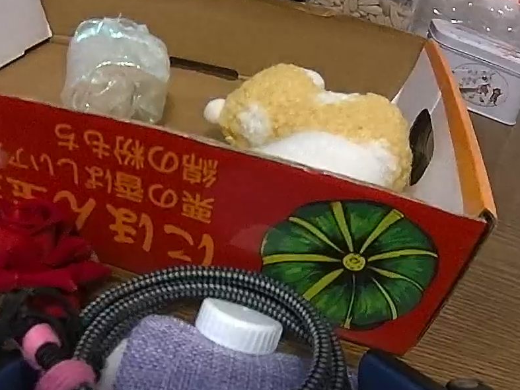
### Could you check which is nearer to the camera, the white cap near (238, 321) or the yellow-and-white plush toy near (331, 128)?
The white cap

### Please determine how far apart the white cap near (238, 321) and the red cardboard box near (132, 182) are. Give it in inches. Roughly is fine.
2in

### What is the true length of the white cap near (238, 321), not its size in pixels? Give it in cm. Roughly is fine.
3cm

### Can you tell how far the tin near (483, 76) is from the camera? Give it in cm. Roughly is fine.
38cm

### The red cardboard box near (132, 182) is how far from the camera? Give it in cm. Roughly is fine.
17cm

